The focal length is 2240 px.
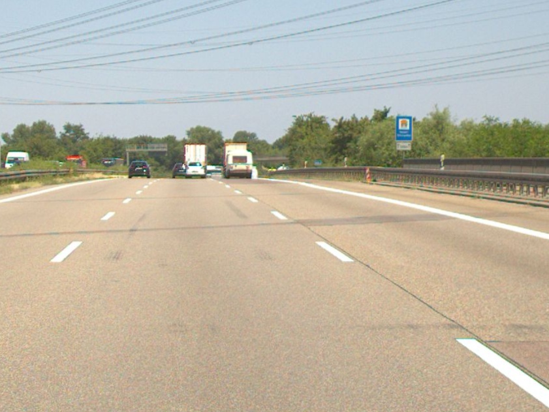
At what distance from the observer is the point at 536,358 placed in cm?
1616

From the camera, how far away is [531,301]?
861 inches

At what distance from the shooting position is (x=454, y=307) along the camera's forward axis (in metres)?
20.9

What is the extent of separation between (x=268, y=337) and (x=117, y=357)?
2038mm

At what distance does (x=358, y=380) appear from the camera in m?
14.7

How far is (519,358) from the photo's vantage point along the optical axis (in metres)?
16.2

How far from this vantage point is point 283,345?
56.3 ft

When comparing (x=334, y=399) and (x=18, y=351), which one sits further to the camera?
(x=18, y=351)

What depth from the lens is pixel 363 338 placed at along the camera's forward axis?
58.4 feet

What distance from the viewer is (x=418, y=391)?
14135mm

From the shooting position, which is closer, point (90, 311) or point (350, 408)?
point (350, 408)

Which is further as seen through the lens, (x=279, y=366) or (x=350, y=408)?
(x=279, y=366)

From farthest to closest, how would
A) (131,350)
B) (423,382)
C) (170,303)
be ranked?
(170,303), (131,350), (423,382)

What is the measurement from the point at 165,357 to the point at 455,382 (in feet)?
8.19

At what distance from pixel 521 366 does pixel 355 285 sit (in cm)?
887

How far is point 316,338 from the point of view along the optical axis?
58.4ft

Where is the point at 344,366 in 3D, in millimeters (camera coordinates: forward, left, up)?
(15592, -485, -1108)

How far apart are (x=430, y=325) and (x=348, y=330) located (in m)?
0.95

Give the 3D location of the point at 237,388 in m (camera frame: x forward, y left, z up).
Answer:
(14.33, 0.24, -1.16)

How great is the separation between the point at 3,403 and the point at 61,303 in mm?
8396

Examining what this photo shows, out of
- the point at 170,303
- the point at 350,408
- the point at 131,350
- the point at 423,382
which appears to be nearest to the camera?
the point at 350,408

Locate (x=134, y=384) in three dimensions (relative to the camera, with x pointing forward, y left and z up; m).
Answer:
(14.38, 0.90, -1.14)

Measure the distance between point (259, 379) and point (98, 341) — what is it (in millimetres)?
3115
